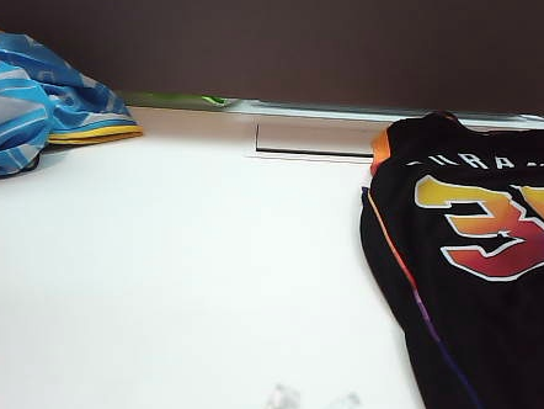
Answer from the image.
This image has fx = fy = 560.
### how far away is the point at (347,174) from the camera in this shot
23.8 inches

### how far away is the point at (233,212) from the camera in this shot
20.1 inches

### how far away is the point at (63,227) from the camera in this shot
18.7 inches

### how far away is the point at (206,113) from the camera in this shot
30.2 inches

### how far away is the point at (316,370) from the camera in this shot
13.1 inches

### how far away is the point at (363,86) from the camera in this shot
29.2 inches

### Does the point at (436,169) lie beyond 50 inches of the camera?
nope

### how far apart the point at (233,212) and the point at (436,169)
9.8 inches

